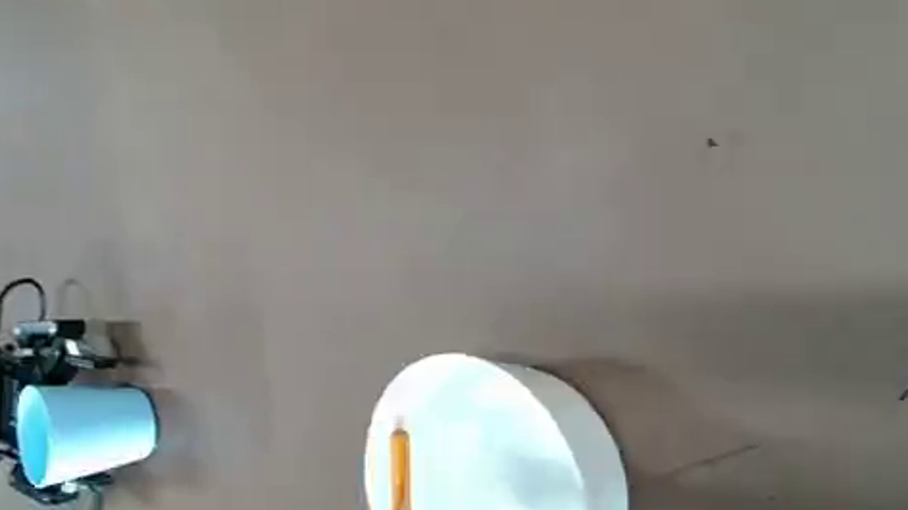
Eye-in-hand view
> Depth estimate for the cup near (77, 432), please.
21.0 inches
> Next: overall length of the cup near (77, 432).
4.0 inches
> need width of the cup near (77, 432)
2.5 inches
